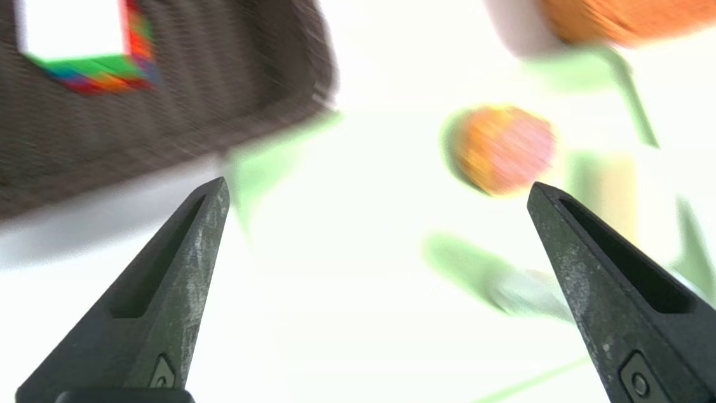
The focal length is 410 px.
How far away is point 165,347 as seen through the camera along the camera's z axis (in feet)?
0.249

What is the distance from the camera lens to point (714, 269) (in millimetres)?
388

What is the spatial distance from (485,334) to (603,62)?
0.284 m

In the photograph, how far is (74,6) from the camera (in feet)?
0.906

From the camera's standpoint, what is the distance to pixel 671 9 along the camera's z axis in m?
0.416

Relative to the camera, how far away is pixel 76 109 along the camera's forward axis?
12.66 inches

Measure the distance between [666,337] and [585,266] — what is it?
0.026 m

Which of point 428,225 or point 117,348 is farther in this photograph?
point 428,225

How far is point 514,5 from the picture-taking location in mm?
401

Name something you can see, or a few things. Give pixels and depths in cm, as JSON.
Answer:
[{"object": "cube", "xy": [82, 35], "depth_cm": 27.5}]

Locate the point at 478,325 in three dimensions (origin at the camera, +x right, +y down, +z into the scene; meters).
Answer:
(0.101, 0.105, 0.346)

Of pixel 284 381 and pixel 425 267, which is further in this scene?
pixel 425 267

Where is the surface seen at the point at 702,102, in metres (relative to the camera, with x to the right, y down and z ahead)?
(0.342, -0.099, 0.415)

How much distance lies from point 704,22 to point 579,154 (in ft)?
0.429

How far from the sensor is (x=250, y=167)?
340 millimetres

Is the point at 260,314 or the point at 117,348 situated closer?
the point at 117,348

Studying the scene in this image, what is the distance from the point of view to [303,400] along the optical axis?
0.318 meters

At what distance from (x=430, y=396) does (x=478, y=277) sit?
0.105 metres
